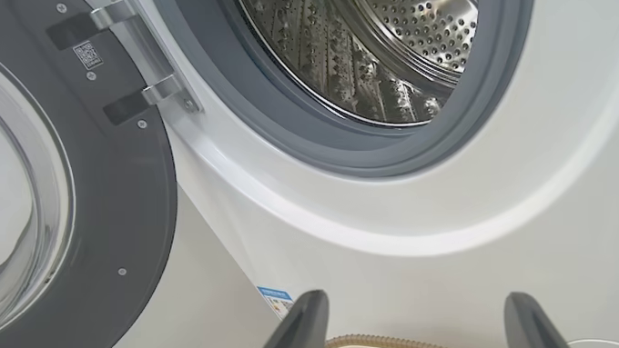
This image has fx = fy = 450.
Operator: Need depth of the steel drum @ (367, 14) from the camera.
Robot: About 74.3cm
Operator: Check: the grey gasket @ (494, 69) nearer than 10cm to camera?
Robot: No
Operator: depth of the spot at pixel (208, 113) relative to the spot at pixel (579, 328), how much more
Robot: About 17.9cm
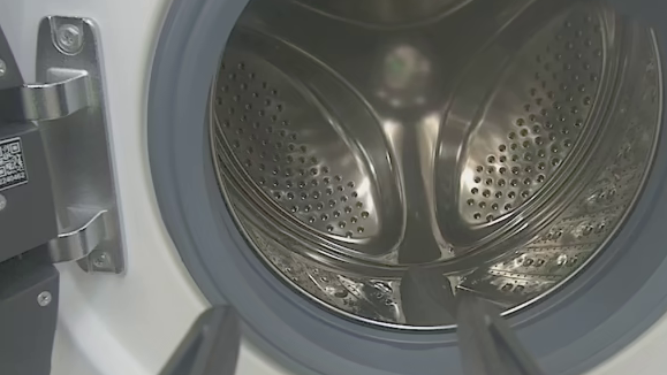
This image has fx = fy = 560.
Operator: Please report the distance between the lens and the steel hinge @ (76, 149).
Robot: About 30.4cm
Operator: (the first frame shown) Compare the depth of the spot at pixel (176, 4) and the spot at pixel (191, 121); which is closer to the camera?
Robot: The spot at pixel (176, 4)
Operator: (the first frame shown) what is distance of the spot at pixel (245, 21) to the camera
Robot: About 51.5cm
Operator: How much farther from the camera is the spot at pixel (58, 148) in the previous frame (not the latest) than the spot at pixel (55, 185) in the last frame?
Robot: 15.3cm
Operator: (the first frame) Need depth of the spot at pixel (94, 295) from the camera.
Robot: About 48.7cm
